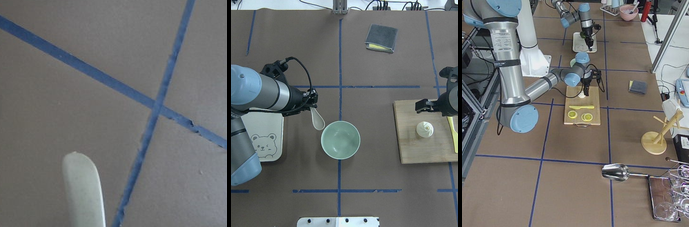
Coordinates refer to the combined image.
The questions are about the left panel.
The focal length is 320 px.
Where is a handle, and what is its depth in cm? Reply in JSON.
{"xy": [84, 205], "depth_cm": 14.3}
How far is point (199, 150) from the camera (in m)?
0.342
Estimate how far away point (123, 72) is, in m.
0.308
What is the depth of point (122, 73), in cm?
30.8
